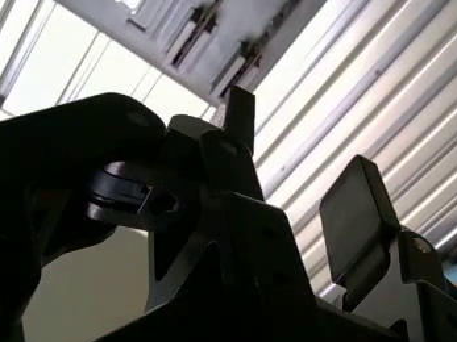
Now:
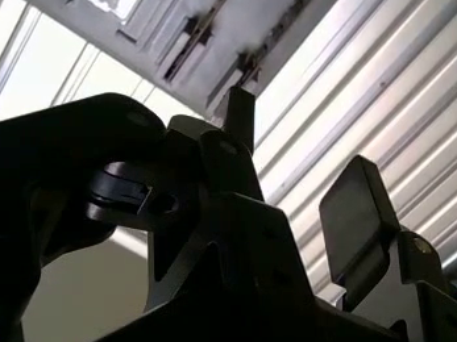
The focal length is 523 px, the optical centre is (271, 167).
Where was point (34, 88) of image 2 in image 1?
[48, 75]
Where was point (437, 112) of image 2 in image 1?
[430, 97]
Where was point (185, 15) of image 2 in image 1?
[191, 5]
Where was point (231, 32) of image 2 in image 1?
[234, 21]
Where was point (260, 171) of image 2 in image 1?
[260, 157]
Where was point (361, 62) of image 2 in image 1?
[357, 50]
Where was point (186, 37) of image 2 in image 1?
[192, 25]
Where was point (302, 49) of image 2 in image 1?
[301, 37]
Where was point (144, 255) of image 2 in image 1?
hidden
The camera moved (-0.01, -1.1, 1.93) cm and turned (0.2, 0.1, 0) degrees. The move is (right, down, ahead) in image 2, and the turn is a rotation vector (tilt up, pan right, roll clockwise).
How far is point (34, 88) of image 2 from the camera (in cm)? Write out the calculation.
Same point in image 1: (48, 75)
Lens distortion: small
With the camera's turn undone = (48, 75) rotated by (-0.2, -0.1, 0) degrees = (47, 77)
Shift in x = 47 - 34 = 13 px
Pixels from centre = 47 - 271 = -224 px
Depth = (focal length * move right - pixels from centre * move ahead) / shift = (523 * (-0.01) - (-224) * 1.93) / 13 = (-5.23 - (-432.32)) / 13 = 427.09 / 13 = 32.9 cm
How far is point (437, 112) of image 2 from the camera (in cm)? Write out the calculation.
Same point in image 1: (430, 97)
Lens distortion: small
With the camera's turn undone = (430, 97) rotated by (-0.2, -0.1, 0) degrees = (429, 99)
Shift in y = 99 - 112 = -13 px
Pixels from centre = 99 - 167 = -68 px
Depth = (focal length * move down - pixels from centre * move ahead) / shift = (523 * (-1.1) - (-68) * 1.93) / (-13) = (-575.3 - (-131.24)) / (-13) = -444.06 / (-13) = 34.2 cm
